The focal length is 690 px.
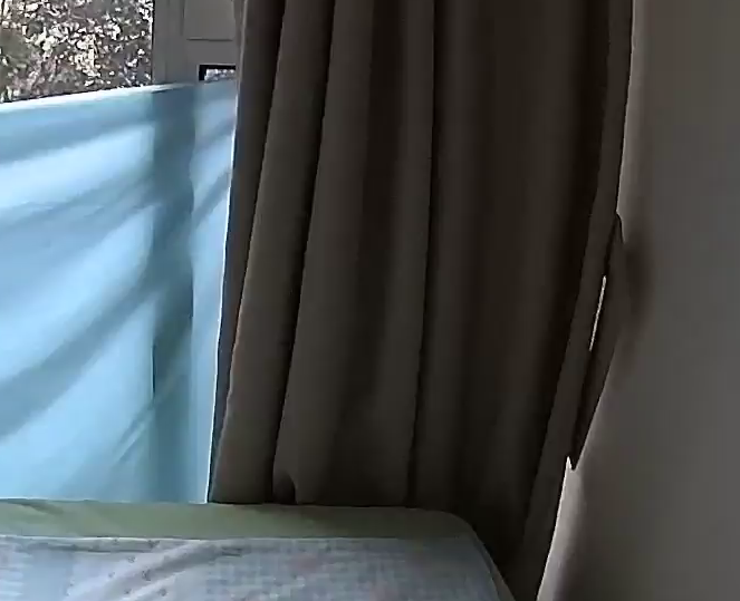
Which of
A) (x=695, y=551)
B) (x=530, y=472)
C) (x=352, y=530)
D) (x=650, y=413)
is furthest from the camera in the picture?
(x=530, y=472)

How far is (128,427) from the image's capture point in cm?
116.5

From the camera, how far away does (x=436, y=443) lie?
108.7cm

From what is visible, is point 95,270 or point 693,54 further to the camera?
point 95,270

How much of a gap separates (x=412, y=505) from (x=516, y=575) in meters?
0.22

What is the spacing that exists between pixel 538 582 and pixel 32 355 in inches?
38.26

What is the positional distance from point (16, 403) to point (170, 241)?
41.1 cm

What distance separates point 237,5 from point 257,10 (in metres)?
0.08

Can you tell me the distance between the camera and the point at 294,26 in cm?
84.4

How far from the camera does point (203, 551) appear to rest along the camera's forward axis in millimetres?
857

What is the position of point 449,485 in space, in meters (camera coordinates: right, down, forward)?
(0.137, 0.304, 1.110)

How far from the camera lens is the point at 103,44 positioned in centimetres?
102.9

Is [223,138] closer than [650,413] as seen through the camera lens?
No

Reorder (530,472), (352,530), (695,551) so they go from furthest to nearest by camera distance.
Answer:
(530,472)
(352,530)
(695,551)

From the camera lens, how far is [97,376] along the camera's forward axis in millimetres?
1127

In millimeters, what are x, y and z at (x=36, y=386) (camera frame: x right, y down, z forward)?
(-589, 137, 1103)

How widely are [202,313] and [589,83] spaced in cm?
73.2

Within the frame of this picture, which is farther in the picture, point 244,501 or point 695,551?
point 244,501

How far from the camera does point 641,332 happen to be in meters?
0.90

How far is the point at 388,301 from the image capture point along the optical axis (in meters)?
0.99

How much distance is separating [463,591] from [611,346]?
406 millimetres

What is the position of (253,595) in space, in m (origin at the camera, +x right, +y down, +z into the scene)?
(-0.142, 0.371, 0.793)

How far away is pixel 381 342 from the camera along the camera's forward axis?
1.01 metres
